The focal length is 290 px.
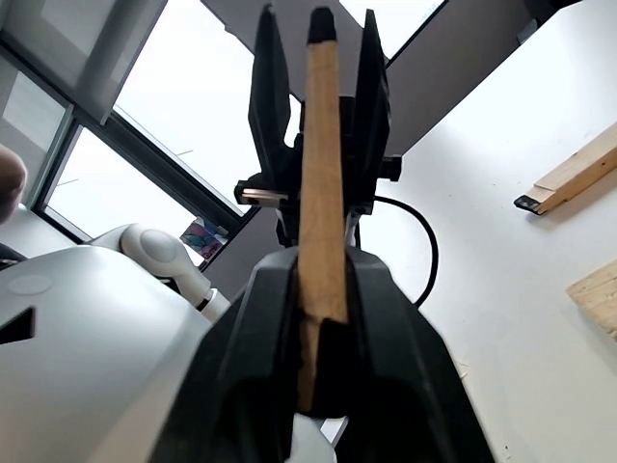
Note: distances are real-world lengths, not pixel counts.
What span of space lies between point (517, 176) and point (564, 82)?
0.744ft

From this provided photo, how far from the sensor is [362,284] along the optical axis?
70 mm

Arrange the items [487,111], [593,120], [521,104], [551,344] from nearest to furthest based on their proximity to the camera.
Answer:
1. [551,344]
2. [593,120]
3. [521,104]
4. [487,111]

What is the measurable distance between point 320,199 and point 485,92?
835 millimetres

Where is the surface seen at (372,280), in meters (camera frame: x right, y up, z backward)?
(0.014, -0.009, -0.072)

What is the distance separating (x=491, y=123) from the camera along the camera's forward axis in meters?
0.570

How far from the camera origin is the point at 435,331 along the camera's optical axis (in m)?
0.064

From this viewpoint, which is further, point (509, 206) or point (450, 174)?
point (450, 174)

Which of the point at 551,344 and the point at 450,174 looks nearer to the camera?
the point at 551,344

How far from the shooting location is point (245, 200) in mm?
162

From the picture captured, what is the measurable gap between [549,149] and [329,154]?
0.423 metres

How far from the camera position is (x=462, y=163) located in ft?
1.806

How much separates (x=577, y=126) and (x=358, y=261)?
0.459 meters

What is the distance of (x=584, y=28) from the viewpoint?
21.18 inches

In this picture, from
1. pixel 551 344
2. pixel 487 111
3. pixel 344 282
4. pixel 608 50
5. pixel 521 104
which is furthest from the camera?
pixel 487 111

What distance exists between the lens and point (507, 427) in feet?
0.686

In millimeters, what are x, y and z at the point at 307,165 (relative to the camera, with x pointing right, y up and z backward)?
(-3, 28, -101)

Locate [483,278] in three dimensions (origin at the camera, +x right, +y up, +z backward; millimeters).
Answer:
(184, -36, -320)

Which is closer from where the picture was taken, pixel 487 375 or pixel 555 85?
pixel 487 375

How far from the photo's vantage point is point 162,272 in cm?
36.3

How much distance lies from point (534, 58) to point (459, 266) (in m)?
0.586

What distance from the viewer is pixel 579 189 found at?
0.971ft

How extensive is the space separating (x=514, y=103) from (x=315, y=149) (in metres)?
0.633
